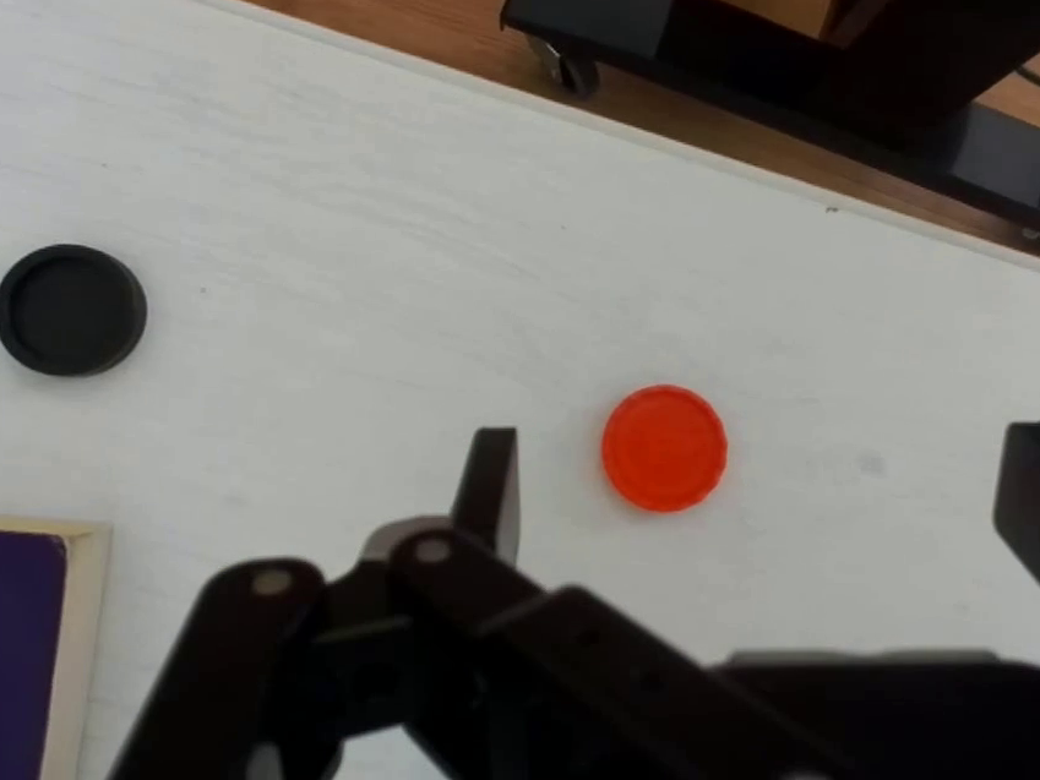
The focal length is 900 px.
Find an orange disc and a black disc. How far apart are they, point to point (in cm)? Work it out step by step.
Orange disc: at (664, 438), depth ≈ 22.7 cm
Black disc: at (70, 294), depth ≈ 21.4 cm
Offset across the image ≈ 14.7 cm
Depth offset = 22.7 - 21.4 = 1.3 cm
Distance = √(offset across the image² + depth offset²) = √(14.7² + 1.3²) = 14.8 cm
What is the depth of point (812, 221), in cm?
24.3
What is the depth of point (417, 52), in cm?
89.8
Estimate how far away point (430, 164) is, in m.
0.232
